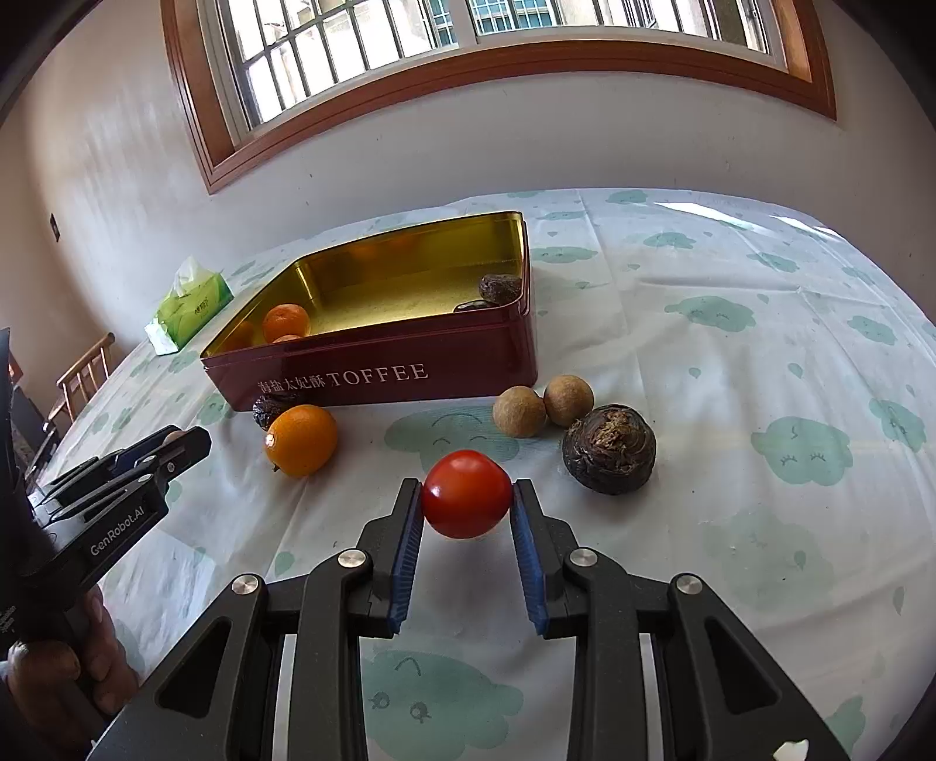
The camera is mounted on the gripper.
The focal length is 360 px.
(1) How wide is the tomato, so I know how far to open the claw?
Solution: 1.2 inches.
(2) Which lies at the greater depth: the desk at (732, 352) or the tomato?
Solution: The desk.
